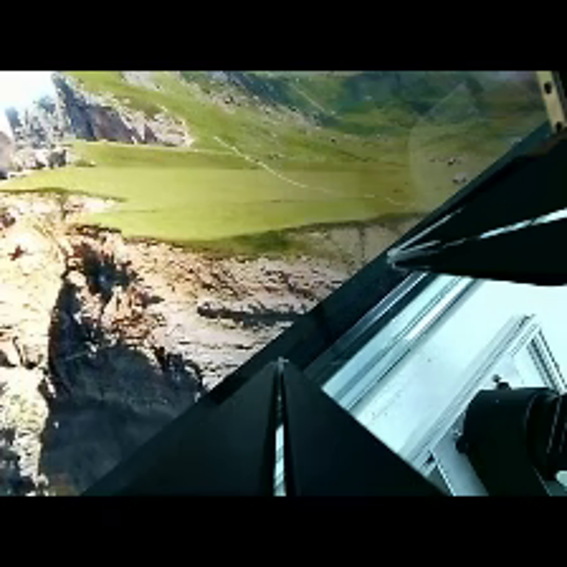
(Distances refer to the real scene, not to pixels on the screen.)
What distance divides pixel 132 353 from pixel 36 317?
73 millimetres

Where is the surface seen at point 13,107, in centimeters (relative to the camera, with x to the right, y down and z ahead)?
(-17.5, -12.9, 42.3)

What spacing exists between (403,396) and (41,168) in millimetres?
393

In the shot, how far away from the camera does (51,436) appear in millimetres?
405

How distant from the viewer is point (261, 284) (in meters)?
0.522

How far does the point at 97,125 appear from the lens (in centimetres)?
45.5

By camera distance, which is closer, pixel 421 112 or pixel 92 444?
pixel 92 444

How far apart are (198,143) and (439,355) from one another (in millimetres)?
335

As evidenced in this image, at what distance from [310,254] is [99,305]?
20.4 cm

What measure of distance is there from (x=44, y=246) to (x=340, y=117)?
32.8 cm

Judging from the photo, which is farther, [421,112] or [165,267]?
[421,112]

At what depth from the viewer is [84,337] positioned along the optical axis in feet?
1.401

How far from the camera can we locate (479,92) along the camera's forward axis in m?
0.756

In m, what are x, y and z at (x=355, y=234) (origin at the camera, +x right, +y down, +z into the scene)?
(0.088, -0.058, 0.592)

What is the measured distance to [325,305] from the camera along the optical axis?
562 mm

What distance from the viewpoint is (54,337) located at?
0.415m

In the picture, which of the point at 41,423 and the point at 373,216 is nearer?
the point at 41,423

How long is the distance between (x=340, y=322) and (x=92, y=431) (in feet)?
0.820

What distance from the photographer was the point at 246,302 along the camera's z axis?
0.511 m

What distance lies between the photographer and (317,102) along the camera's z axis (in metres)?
0.592

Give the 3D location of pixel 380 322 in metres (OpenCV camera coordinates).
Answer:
(0.114, 0.029, 0.597)
